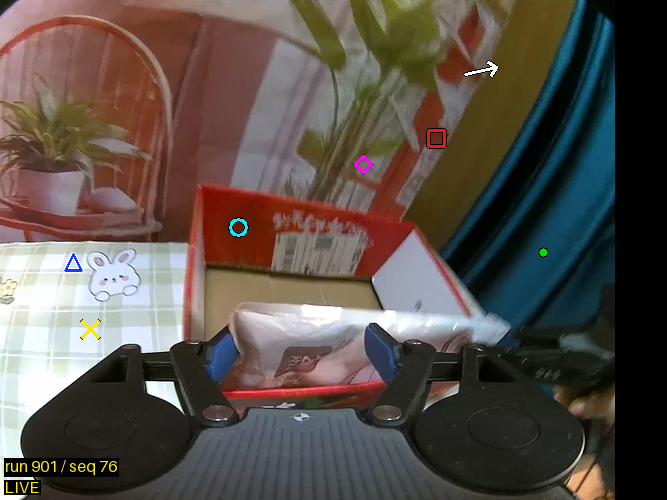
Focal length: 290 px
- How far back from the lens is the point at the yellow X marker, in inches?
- 9.8 inches
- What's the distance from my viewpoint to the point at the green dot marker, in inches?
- 17.6 inches
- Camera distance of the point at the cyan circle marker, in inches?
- 13.4 inches
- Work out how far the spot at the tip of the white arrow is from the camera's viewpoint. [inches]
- 15.9 inches
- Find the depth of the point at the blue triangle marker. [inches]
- 11.7 inches
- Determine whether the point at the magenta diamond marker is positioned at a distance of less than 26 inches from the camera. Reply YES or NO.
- YES
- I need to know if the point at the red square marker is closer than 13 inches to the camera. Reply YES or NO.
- NO
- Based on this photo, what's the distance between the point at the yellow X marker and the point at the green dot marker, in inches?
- 30.6 inches
